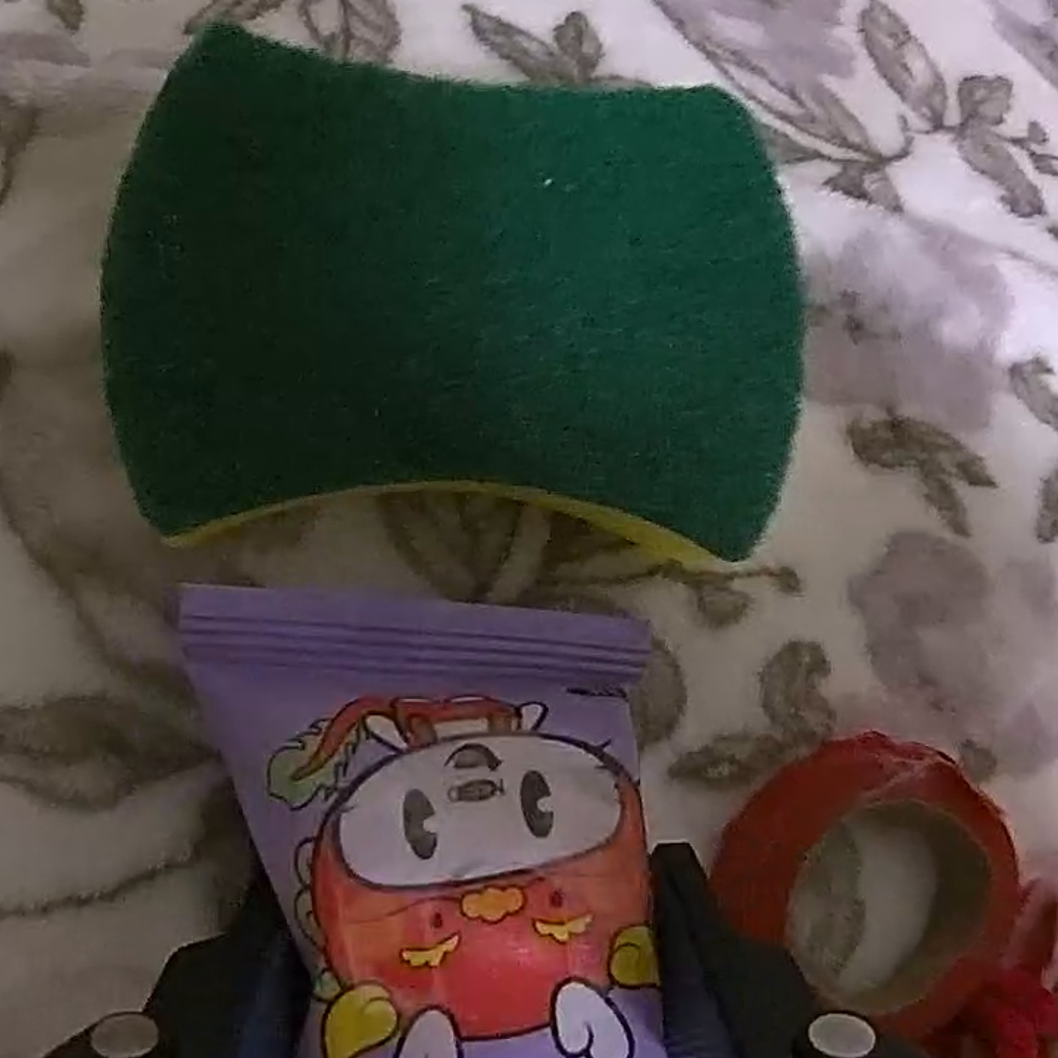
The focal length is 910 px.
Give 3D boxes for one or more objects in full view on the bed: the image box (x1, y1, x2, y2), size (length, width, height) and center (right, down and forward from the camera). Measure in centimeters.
- green sponge: [102, 26, 803, 559], [9.7, 6.9, 4.0], [-1.1, -3.1, 13.2] cm

